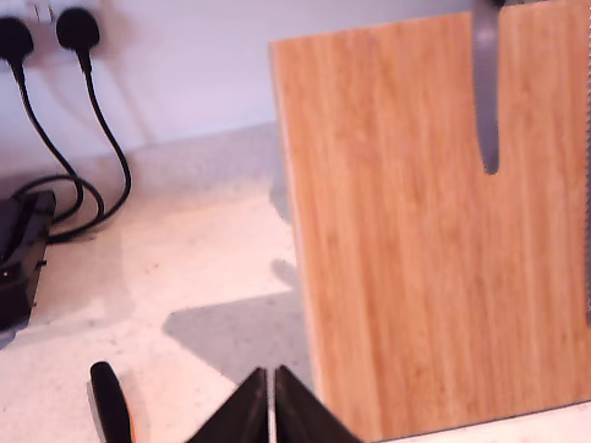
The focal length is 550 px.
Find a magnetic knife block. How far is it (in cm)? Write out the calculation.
Location: (443, 268)
Endpoints: (438, 18), (492, 419)
Size in the image = √((492 − 438)² + (419 − 18)²) = 405 px
Real size ≈ 27.1 cm
Depth = focal length × real size / size in the image = 550 × 27.1 / 405 = 36.8 cm
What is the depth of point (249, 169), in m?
0.782
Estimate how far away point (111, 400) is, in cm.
44.7
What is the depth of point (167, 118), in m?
0.727
